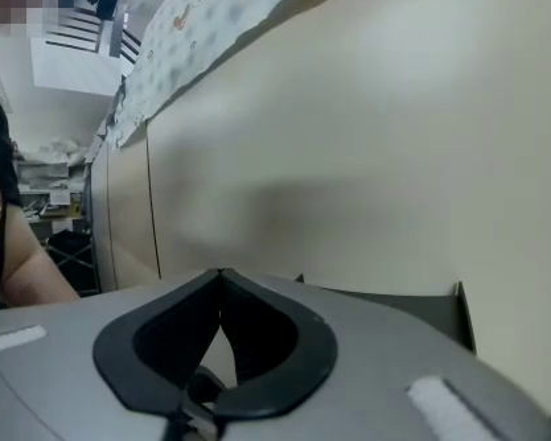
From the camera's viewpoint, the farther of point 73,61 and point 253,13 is point 73,61.
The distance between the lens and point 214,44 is 10 inches.
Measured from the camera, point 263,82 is 10 inches away.
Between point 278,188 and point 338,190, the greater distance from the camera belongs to point 278,188.
